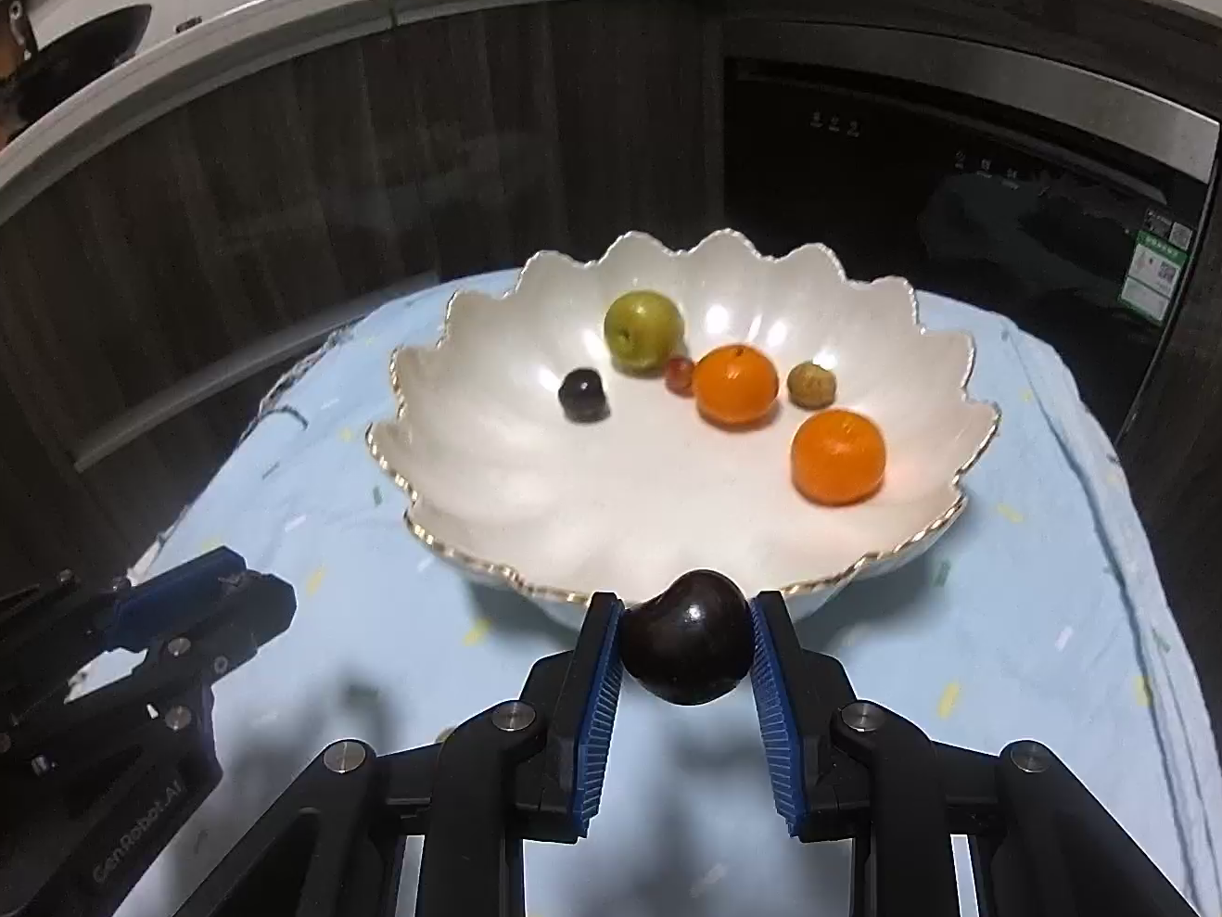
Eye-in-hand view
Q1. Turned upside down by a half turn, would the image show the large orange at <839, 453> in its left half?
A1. yes

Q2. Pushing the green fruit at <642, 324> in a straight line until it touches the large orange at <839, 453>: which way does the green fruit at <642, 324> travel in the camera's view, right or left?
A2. right

